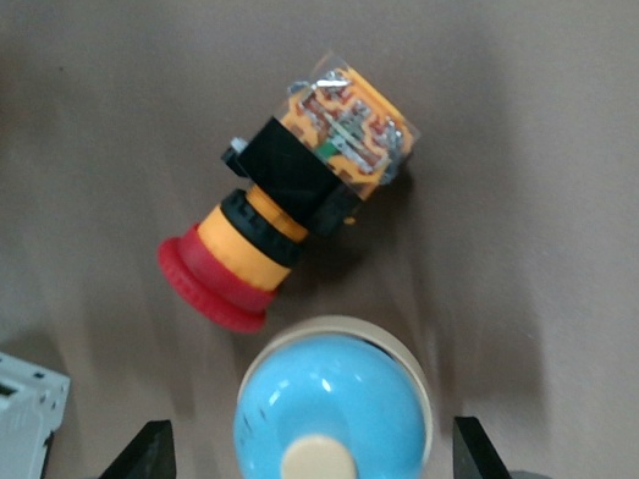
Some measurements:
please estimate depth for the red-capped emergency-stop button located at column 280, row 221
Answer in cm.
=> Maybe 13.0cm.
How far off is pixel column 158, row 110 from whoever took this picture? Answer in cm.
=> 16.1cm, roughly.
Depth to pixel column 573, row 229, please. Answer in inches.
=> The camera is 5.6in from pixel column 573, row 229.
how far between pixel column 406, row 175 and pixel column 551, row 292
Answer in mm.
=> My estimate is 59mm.
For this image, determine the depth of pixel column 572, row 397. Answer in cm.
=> Roughly 14.6cm from the viewpoint.
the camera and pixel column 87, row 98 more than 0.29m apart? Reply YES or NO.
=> NO.
